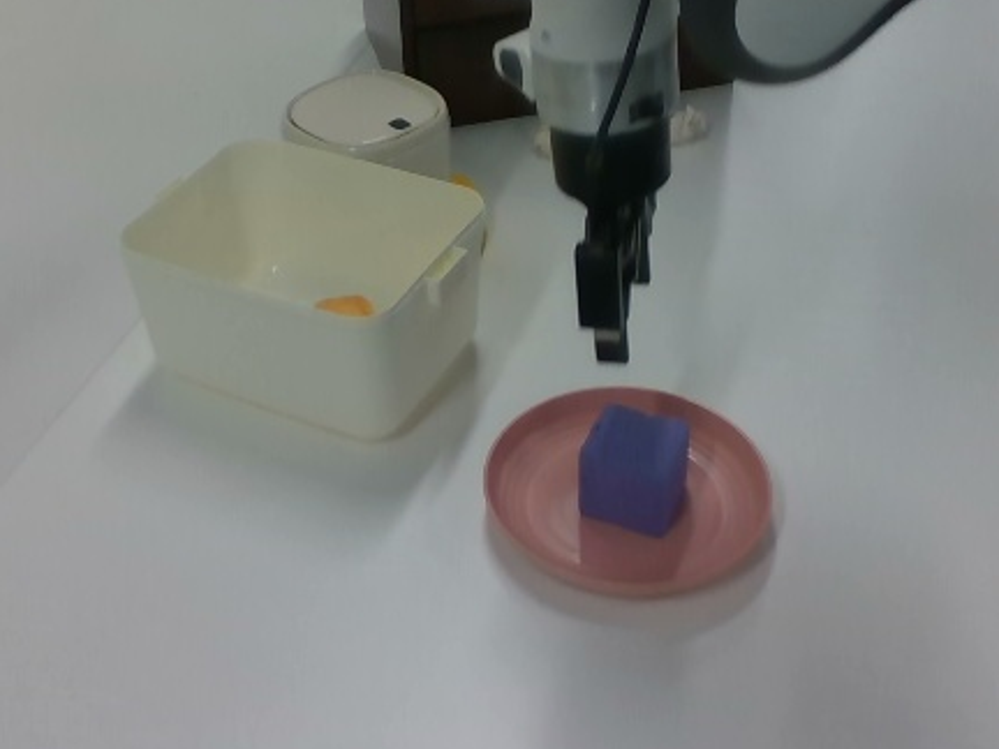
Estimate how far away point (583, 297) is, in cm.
87.5
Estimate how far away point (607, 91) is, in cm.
82.0
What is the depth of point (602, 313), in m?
0.884
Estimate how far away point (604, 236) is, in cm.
87.3
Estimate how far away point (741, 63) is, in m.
0.730
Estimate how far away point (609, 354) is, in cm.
91.8
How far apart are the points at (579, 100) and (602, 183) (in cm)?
6.1
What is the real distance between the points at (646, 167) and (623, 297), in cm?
8.7
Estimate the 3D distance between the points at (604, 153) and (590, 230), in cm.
5.3
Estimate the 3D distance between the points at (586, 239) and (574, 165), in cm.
6.0
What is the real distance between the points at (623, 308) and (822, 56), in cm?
23.1
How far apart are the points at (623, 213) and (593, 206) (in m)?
0.020
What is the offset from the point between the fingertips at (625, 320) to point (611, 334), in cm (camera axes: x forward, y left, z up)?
-6.1, 1.9, -0.7
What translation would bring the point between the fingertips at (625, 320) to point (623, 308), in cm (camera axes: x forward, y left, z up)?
-7.2, 1.3, 0.9
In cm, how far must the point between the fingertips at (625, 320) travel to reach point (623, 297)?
7.4
